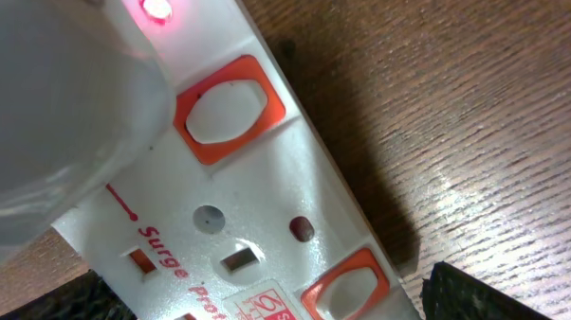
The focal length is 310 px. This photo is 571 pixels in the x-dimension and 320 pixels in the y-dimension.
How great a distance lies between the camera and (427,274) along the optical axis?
0.10 metres

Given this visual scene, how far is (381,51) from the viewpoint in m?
0.08

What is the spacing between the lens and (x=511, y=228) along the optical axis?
3.81 inches

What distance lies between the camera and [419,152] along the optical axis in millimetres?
90

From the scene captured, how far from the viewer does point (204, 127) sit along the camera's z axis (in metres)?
0.06

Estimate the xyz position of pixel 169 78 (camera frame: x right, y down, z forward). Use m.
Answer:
(-0.023, -0.016, 0.060)

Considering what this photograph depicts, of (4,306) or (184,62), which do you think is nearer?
(184,62)

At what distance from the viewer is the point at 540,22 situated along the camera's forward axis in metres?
0.08

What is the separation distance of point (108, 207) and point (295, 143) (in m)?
0.04

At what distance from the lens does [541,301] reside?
4.14 inches

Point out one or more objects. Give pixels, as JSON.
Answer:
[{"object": "red lamp", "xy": [154, 4]}]

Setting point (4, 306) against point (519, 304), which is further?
point (4, 306)

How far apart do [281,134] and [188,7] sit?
0.03 meters

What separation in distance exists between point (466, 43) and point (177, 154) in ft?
0.26

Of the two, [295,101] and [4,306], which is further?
[4,306]

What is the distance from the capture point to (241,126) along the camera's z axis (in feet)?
0.21

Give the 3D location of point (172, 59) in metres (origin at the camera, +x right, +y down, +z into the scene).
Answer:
(-0.022, -0.020, 0.060)

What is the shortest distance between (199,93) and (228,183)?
0.02 meters
